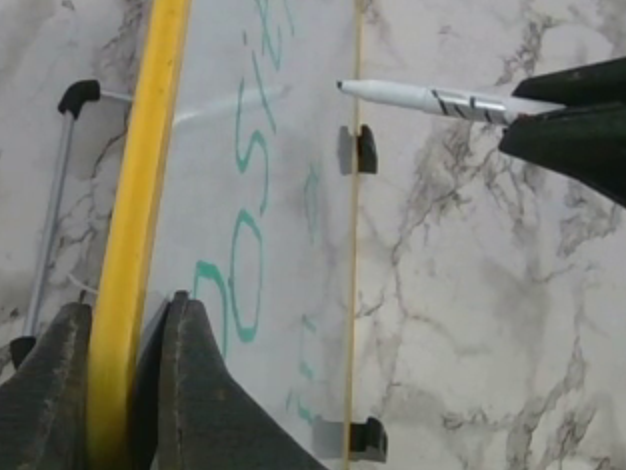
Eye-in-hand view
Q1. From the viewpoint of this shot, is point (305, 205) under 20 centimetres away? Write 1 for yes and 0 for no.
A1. 0

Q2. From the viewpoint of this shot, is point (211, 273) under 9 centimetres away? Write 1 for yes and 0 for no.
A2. 0

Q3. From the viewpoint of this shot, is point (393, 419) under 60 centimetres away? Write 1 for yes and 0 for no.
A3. 1

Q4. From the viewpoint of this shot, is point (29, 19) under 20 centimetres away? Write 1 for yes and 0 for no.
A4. 0

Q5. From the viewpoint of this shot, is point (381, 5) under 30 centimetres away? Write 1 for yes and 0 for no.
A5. 0

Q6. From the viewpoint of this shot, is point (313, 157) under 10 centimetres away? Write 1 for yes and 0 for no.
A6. 0

